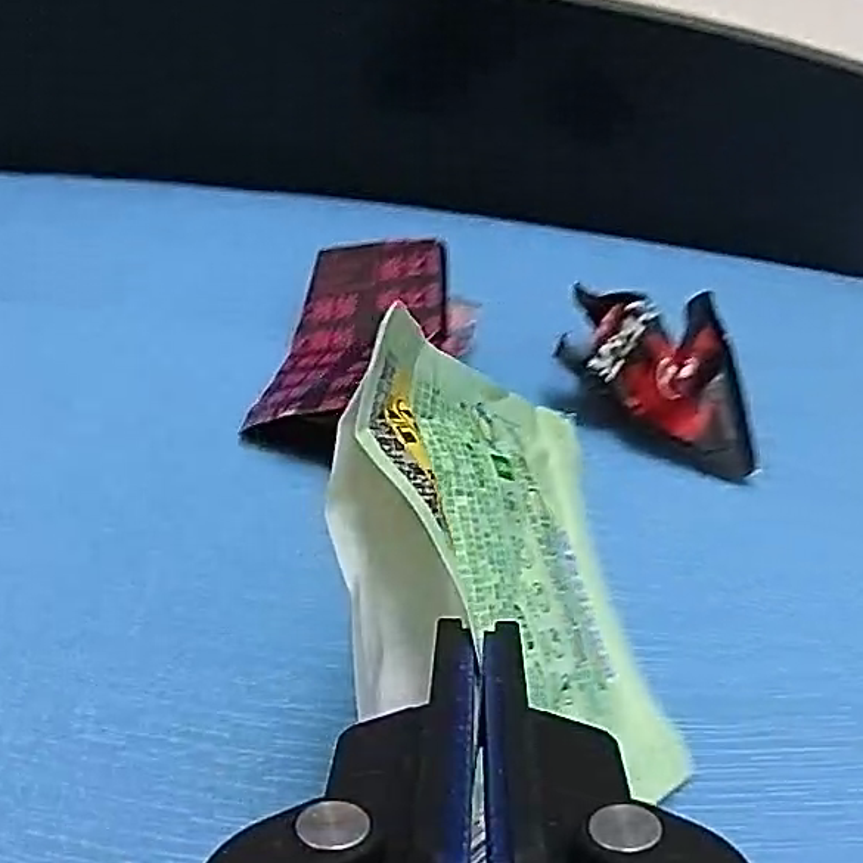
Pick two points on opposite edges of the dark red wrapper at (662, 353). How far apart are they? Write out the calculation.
Physical size: about 6.8 cm
Endpoints: (574, 293), (746, 410)
Apparent size = sqrt((746 - 574)^2 + (410 - 293)^2) = 208 px
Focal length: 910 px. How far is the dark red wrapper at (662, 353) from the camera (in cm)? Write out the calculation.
Distance = focal length * physical size / apparent size = 910 * 6.8 / 208 = 29.8 cm
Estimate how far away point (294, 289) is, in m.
0.310
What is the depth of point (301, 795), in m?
0.185
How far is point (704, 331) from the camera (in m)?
0.294
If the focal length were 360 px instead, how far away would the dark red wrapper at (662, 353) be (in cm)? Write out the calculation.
Distance = focal length * physical size / apparent size = 360 * 6.8 / 208 = 11.8 cm
